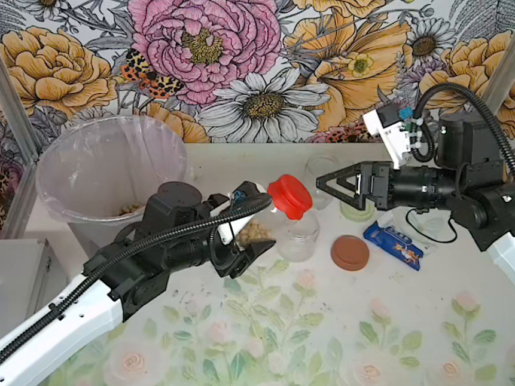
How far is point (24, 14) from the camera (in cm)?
97.6
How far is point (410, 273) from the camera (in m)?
0.995
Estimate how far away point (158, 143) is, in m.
0.903
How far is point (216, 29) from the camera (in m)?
1.006
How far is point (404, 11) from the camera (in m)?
0.978
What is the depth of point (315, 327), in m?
0.916
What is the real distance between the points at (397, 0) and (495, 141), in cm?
60.6
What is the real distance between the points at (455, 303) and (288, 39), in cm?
67.5
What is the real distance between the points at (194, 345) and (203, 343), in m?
0.018
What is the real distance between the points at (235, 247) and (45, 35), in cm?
71.1
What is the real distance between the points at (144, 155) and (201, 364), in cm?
42.6
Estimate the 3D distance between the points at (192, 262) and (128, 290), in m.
0.123
